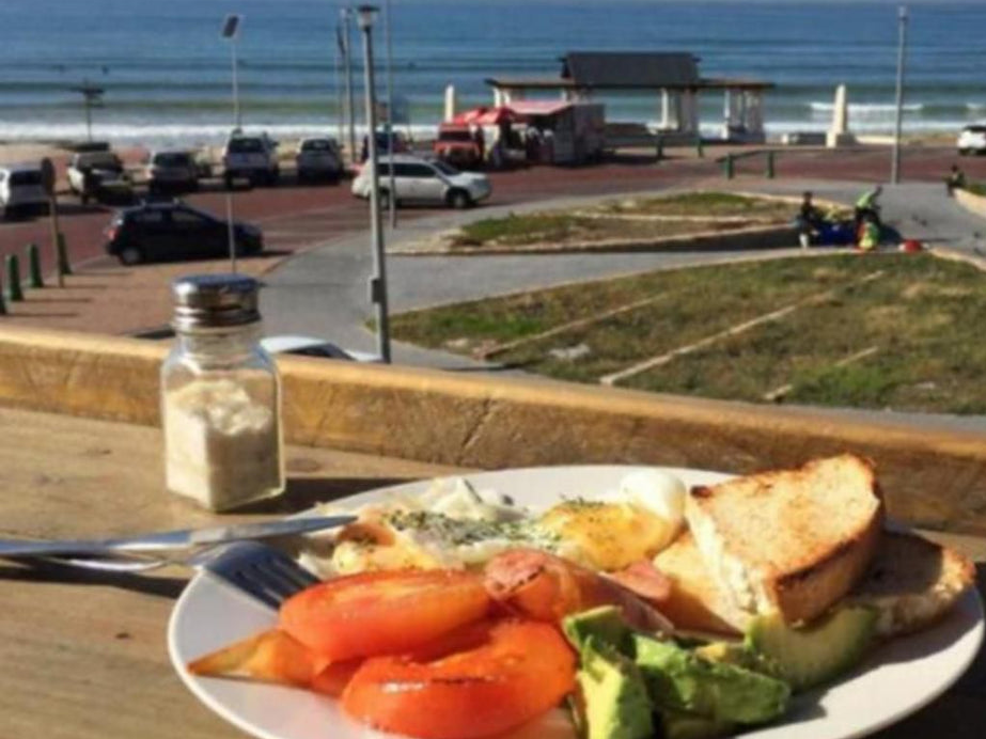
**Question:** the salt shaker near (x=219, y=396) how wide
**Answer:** 48 millimeters

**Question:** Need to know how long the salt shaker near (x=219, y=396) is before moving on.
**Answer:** 95 millimeters

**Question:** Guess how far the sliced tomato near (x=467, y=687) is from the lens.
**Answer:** 643 millimeters

